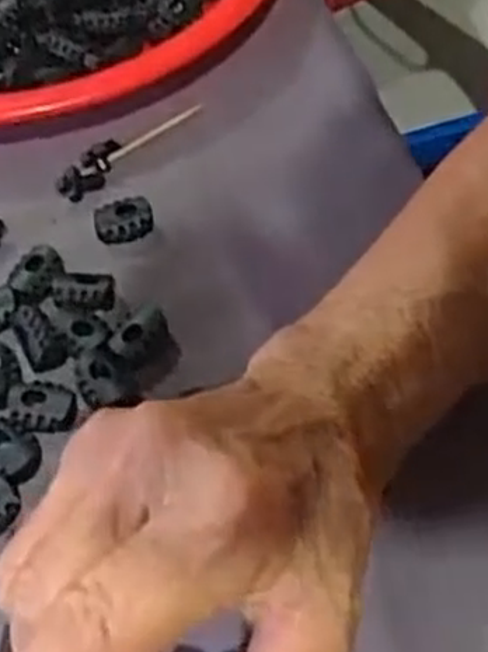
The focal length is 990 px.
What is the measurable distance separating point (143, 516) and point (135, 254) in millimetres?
157

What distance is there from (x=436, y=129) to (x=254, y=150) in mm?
364

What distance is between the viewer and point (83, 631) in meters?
0.21

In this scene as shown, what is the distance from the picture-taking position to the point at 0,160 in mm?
390

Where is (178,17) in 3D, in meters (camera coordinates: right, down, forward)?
(-0.027, -0.129, 0.408)

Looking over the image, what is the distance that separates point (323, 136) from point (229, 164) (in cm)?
4.0

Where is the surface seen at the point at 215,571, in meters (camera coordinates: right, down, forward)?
(-0.006, 0.051, 0.214)

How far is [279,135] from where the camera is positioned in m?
0.39

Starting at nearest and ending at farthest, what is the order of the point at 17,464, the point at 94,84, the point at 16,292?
the point at 17,464, the point at 16,292, the point at 94,84

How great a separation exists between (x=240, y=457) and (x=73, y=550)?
42mm

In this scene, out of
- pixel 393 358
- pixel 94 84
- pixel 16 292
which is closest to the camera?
pixel 393 358

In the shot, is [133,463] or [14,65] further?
[14,65]

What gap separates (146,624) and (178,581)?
11mm

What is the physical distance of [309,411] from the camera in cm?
25.9

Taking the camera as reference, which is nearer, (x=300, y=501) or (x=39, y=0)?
(x=300, y=501)

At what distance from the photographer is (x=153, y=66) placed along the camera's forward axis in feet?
1.27

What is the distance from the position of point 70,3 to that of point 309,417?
239 millimetres

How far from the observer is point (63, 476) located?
0.24 meters

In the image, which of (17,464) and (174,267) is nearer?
(17,464)

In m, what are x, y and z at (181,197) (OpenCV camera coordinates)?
(-0.024, -0.049, 0.375)

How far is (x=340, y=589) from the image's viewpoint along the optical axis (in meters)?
0.24

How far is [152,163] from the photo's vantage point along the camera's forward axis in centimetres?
38.3

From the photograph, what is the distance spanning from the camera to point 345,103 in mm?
404
